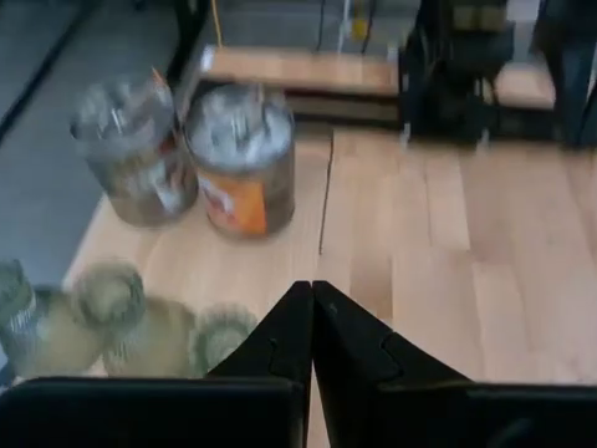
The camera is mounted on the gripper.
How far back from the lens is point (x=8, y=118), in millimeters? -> 1806
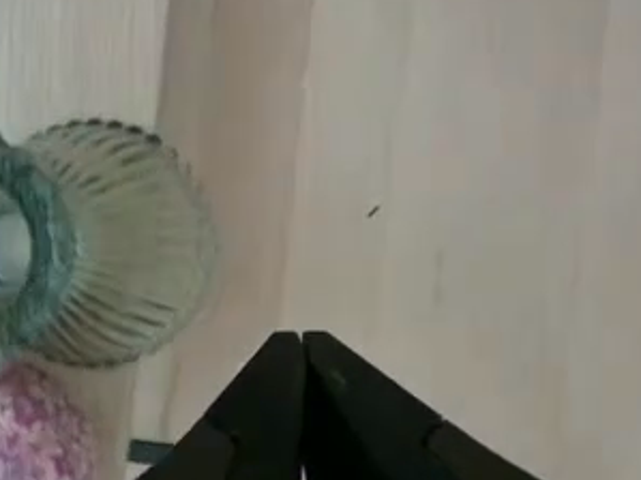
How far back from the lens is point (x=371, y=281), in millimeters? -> 344
